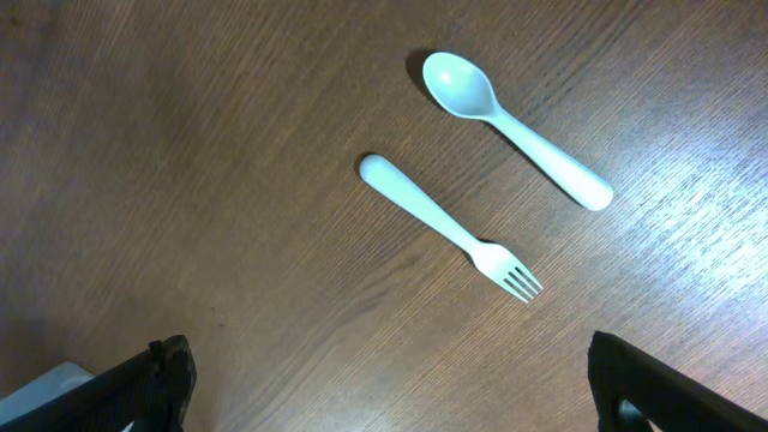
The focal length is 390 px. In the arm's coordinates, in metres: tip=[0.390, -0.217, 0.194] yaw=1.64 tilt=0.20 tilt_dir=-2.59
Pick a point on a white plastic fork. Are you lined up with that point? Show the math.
White plastic fork: at (495, 259)
Spot straight below the gripper: (408, 196)
Error right in the image ≈ 0.066 m
Error up in the image ≈ -0.047 m
Image right, in the arm's axes = (cos(yaw), sin(yaw)) = (cos(1.64), sin(1.64)) = (-0.069, 0.998)
Image up, in the arm's axes = (-sin(yaw), cos(yaw)) = (-0.998, -0.069)
Move = error right · image right + error up · image up = 0.066 · (-0.069, 0.998) + (-0.047) · (-0.998, -0.069) = (0.042, 0.069) m
Target = tip + move = (0.390, -0.217) + (0.042, 0.069) = (0.432, -0.148) m
Distance to move = √(0.042² + 0.069²) = 0.081 m
Lined up (within 0.02 m)? 0.081 ≥ 0.02, so no
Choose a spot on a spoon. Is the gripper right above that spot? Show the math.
Spoon: at (457, 82)
Spot straight below the gripper: (408, 196)
Error right in the image ≈ 0.032 m
Error up in the image ≈ 0.079 m
Image right, in the arm's axes = (cos(yaw), sin(yaw)) = (cos(1.64), sin(1.64)) = (-0.069, 0.998)
Image up, in the arm's axes = (-sin(yaw), cos(yaw)) = (-0.998, -0.069)
Move = error right · image right + error up · image up = 0.032 · (-0.069, 0.998) + 0.079 · (-0.998, -0.069) = (-0.081, 0.026) m
Target = tip + move = (0.390, -0.217) + (-0.081, 0.026) = (0.309, -0.191) m
Distance to move = √((-0.081)² + 0.026²) = 0.085 m
Lined up (within 0.02 m)? 0.085 ≥ 0.02, so no
